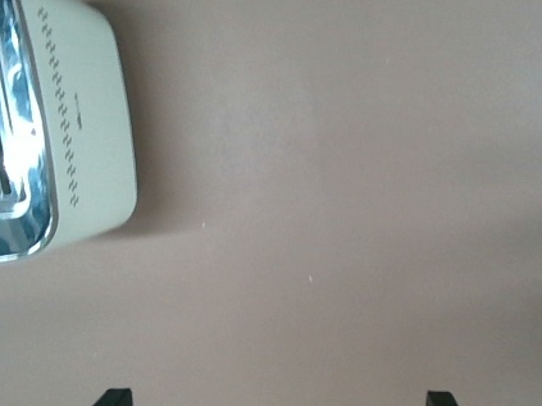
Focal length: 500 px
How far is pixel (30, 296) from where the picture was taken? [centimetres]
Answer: 64.7 cm
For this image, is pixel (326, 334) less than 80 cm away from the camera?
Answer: yes
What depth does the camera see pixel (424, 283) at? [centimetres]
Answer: 54.6 cm
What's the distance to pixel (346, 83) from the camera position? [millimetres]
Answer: 538 mm
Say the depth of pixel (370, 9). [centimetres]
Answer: 52.5 cm
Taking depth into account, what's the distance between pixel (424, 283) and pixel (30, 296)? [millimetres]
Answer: 490 mm
